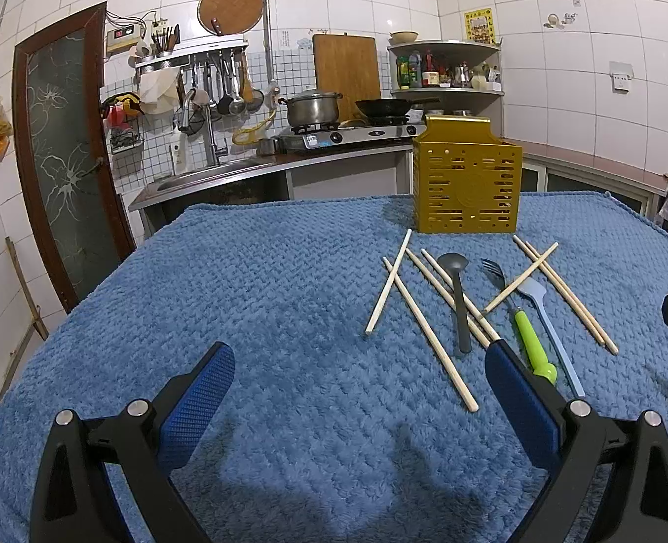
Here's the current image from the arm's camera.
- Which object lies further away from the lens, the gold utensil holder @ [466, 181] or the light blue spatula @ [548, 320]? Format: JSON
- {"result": "gold utensil holder"}
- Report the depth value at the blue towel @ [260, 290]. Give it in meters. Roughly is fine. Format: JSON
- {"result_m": 0.32}
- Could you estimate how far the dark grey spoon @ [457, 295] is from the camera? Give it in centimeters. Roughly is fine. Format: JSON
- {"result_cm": 27}
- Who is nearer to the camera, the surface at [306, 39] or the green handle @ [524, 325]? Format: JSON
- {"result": "green handle @ [524, 325]"}
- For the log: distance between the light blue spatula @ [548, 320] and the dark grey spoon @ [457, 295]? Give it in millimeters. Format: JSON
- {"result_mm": 90}
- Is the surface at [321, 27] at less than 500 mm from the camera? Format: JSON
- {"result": false}
